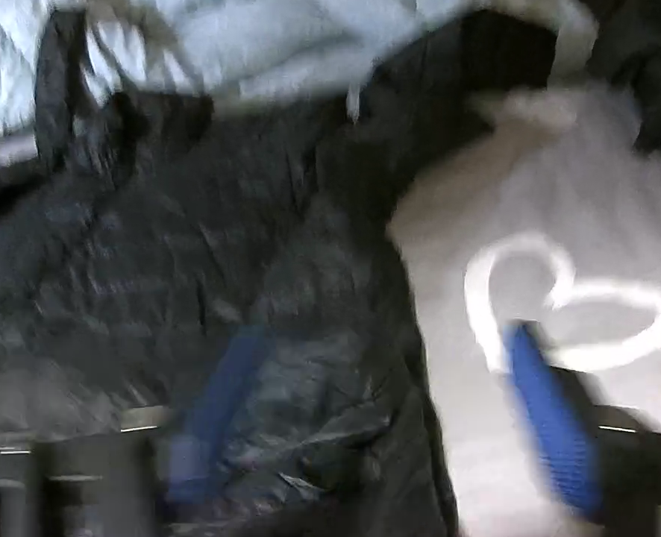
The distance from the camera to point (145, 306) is 0.280 metres.
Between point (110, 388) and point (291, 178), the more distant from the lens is point (291, 178).
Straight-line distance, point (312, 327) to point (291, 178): 0.167 metres.
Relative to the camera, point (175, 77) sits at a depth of 0.563 metres.
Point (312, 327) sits 0.254 metres from the camera.
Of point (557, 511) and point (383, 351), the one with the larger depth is point (383, 351).
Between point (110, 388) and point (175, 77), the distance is 0.476 metres.
